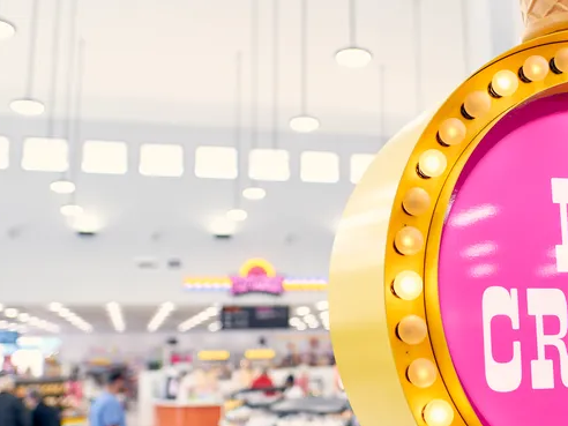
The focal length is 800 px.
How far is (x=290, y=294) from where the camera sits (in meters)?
18.2

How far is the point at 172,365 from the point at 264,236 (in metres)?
7.94

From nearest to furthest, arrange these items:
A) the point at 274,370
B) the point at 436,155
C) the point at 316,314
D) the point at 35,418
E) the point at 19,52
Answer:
the point at 436,155 → the point at 35,418 → the point at 19,52 → the point at 274,370 → the point at 316,314

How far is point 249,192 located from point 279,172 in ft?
13.5

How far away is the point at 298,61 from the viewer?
48.5 ft

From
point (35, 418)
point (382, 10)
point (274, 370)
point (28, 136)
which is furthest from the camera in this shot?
point (274, 370)

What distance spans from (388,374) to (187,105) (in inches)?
688

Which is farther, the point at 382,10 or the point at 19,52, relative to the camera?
the point at 19,52

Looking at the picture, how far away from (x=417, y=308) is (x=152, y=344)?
4764 centimetres

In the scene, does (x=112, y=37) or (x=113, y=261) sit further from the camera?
(x=113, y=261)

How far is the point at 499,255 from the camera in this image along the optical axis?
34.3 inches

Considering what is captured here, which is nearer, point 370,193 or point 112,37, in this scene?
point 370,193

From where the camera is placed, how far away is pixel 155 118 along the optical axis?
1854 cm

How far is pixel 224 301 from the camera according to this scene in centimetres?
1835

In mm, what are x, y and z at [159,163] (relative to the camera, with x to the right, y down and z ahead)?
(-2790, -1147, 18718)

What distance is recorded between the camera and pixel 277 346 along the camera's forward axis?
1190 inches

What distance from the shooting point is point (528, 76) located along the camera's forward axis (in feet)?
2.87

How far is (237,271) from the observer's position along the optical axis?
18.9 meters

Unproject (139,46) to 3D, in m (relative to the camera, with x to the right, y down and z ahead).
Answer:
(-2.49, -2.91, 14.26)

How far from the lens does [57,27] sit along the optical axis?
524 inches

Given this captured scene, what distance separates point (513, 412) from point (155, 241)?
1800cm

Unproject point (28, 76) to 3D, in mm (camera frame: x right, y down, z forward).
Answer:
(-4843, -2621, 15884)

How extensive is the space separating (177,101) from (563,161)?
17.1m
